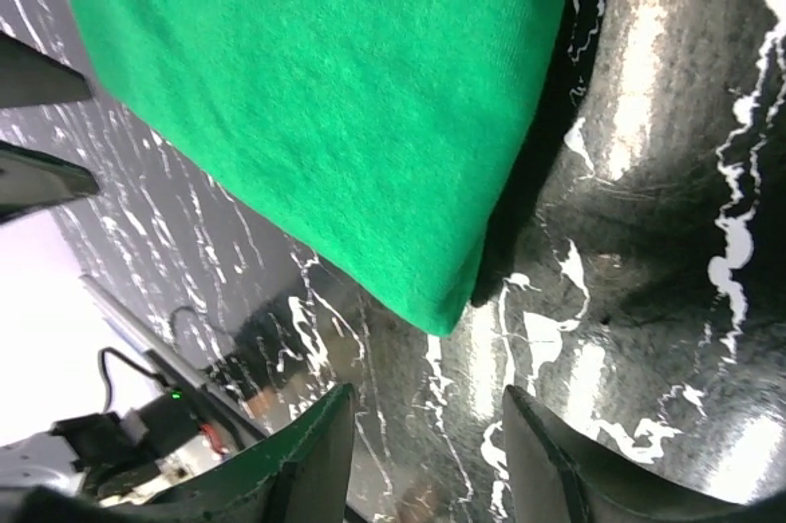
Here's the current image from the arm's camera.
Query: Please report the distance between the lens and the green cloth near (367,123). [millimeters] Answer in a sentence.
Result: From the viewpoint of this photo, the green cloth near (367,123) is 143 mm away.
Query: With a tolerance of 42 mm, is the gripper pointed at the green cloth near (367,123)?
Result: No.
